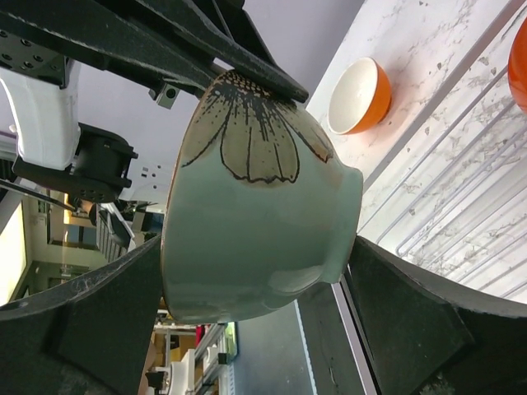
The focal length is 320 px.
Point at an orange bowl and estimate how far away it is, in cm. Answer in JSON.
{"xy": [361, 98], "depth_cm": 52.4}
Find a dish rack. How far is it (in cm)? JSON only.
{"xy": [445, 203], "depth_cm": 35.8}
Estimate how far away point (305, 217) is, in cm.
11.4
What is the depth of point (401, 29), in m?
0.489
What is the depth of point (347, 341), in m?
0.453
